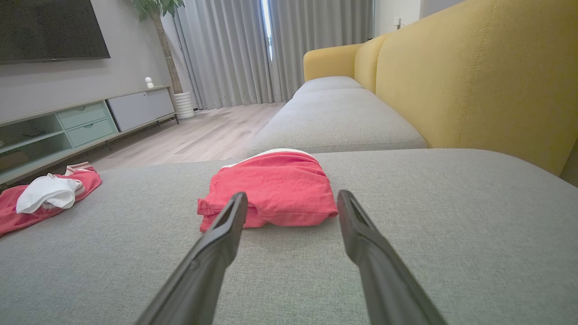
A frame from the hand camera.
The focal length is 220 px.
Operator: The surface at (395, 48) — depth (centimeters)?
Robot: 104.5 centimeters or so.
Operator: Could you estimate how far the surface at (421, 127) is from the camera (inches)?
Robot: Looks like 28.5 inches.
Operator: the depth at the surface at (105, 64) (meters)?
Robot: Close to 2.337 meters.
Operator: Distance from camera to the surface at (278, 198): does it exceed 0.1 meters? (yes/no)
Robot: Yes
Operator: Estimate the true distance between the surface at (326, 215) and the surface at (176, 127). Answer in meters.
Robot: My estimate is 3.006 meters.
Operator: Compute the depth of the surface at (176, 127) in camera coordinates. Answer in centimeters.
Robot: 277.8 centimeters from the camera.
